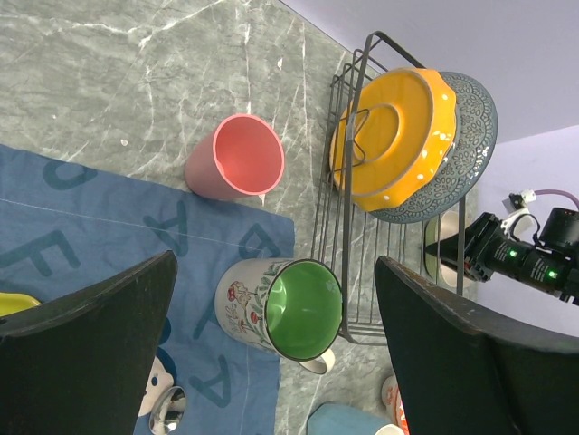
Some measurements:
> Sweeping left in the camera image, does the gripper travel away from or toward the pink cup?
Toward.
> From the camera's view, which side of the pink cup, left or right, is nearer to the gripper?
Right.
